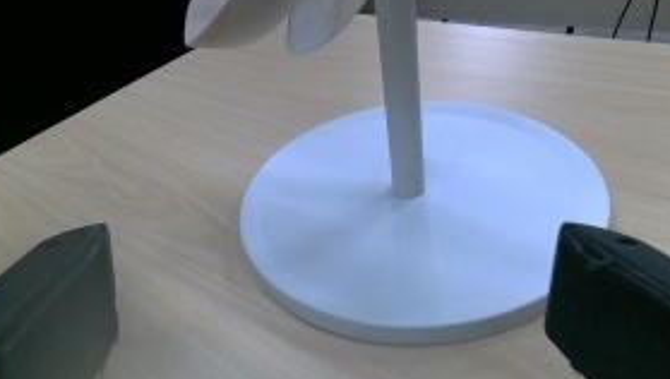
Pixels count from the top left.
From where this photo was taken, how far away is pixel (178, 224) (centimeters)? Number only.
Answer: 34.0
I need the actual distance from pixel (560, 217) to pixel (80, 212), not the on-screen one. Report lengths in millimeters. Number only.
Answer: 316
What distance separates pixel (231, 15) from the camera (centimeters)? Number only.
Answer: 20.3
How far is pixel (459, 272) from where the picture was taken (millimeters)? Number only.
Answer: 260
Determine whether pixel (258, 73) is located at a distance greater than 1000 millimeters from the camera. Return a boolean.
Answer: False
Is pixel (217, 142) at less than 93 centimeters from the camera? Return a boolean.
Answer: True
